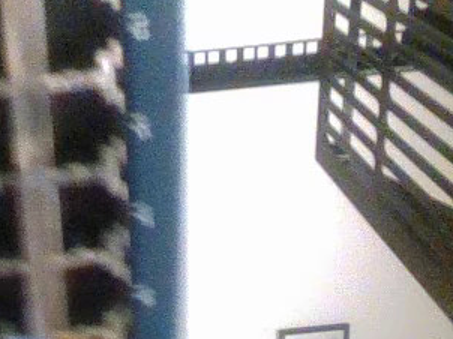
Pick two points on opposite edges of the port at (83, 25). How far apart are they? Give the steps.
Physical size ≈ 1.0 cm
Opposite edges: (47, 28), (120, 23)
Apparent size = sqrt((120 - 47)^2 + (28 - 23)^2) = 73 px
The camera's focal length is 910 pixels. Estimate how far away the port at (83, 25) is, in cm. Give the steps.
Distance = focal length * physical size / apparent size = 910 * 1.0 / 73 = 12.5 cm
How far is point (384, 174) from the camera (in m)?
0.50
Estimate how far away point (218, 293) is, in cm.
529.3
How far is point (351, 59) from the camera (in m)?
0.55
